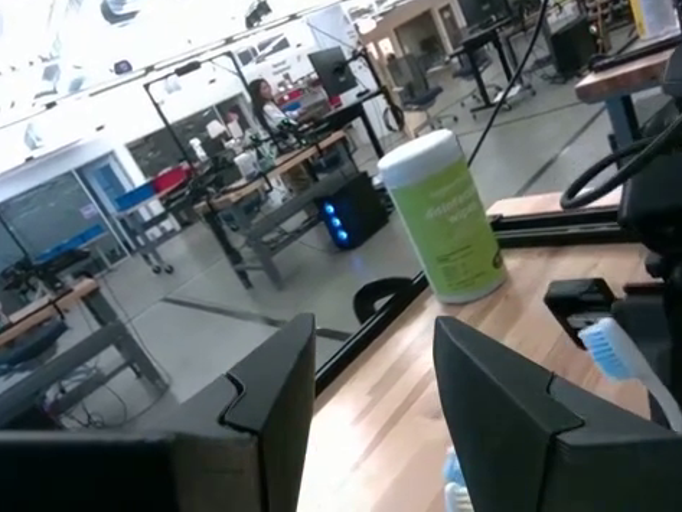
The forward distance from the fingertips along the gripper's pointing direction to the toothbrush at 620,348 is 0.114 m.
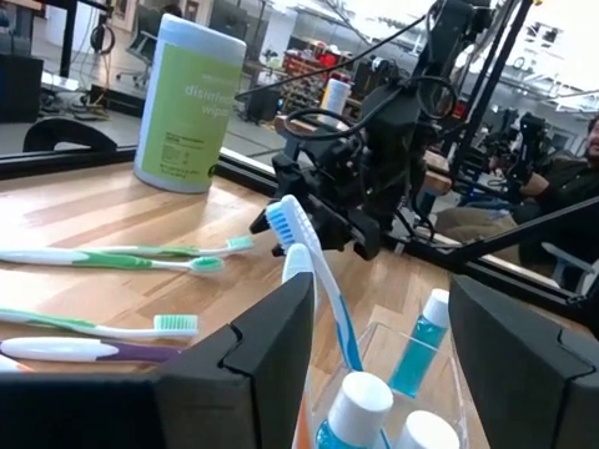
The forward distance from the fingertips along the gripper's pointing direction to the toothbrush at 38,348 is 0.128 m.
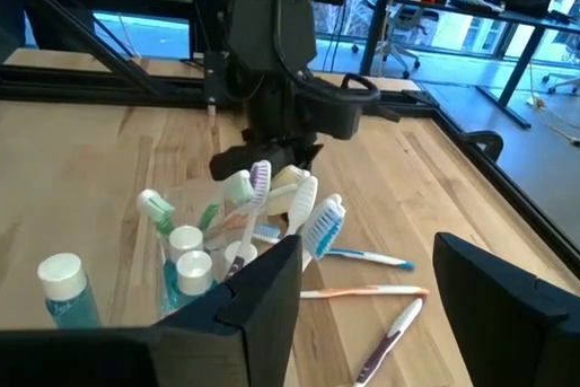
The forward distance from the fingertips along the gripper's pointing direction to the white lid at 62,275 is 0.090 m.
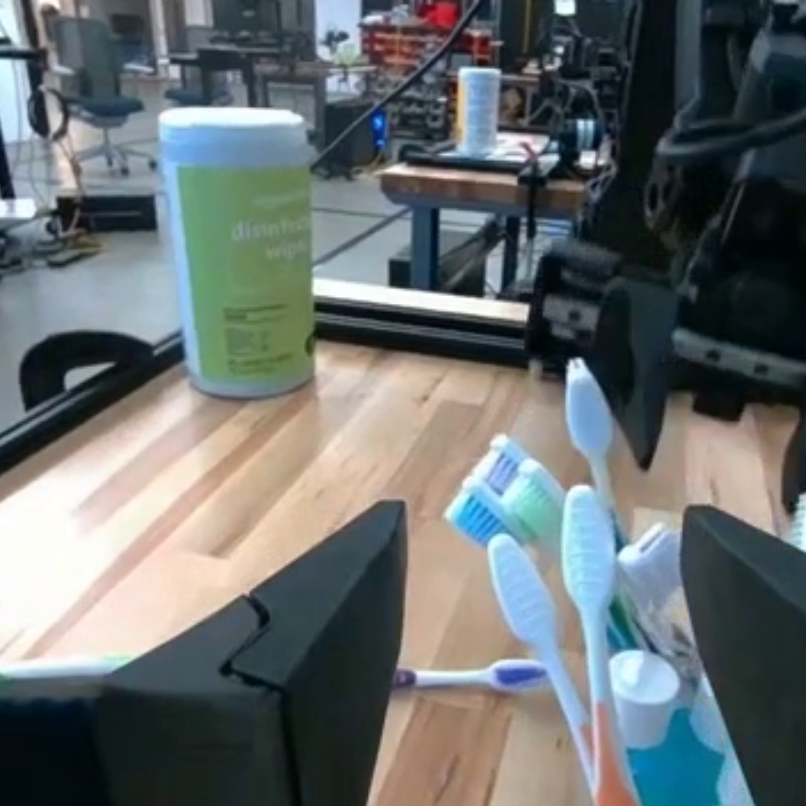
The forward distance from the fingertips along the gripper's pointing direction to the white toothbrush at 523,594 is 0.076 m.
